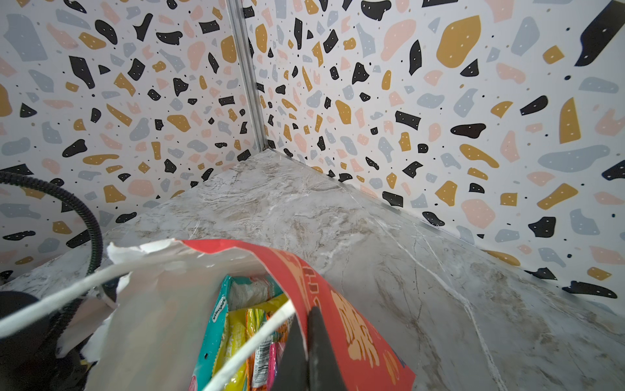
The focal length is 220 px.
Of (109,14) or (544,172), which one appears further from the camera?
(109,14)

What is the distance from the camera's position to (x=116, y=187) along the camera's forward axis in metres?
0.590

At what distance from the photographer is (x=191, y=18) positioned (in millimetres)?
575

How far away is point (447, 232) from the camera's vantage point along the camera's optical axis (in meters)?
0.500

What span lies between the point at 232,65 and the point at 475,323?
0.830 metres

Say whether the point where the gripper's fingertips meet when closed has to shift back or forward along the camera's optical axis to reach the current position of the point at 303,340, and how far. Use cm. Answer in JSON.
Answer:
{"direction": "back", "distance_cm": 2.1}

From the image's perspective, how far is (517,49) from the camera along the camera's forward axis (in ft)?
1.009

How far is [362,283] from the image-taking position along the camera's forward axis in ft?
1.320

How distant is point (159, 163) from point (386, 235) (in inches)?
25.72

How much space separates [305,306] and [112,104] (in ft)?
2.263

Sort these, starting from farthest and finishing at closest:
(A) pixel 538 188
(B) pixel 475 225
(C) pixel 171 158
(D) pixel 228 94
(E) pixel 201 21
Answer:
1. (D) pixel 228 94
2. (C) pixel 171 158
3. (E) pixel 201 21
4. (B) pixel 475 225
5. (A) pixel 538 188

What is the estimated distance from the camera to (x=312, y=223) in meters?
0.525

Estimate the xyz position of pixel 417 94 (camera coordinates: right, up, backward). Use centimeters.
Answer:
(21.1, 17.9, -42.1)

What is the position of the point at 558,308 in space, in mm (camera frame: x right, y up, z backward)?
(401, -172, -351)

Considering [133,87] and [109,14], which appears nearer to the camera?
[109,14]

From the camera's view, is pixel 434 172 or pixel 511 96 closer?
pixel 511 96

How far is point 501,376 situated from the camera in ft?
0.960

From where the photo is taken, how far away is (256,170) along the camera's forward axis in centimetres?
71.4

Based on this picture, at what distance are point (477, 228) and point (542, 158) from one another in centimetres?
16.4

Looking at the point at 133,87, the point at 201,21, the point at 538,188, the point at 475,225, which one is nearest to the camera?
the point at 538,188

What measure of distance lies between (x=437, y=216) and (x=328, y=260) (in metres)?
0.273

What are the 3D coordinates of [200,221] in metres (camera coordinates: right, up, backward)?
(-0.271, -0.066, -0.554)

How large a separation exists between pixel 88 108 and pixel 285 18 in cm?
50.1

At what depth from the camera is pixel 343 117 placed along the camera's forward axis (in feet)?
1.844

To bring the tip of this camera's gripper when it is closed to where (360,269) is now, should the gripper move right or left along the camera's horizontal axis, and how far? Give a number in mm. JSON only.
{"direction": "right", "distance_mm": 102}

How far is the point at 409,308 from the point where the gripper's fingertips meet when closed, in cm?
34.4

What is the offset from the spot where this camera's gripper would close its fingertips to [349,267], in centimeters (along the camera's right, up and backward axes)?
(8.2, -8.5, -33.6)
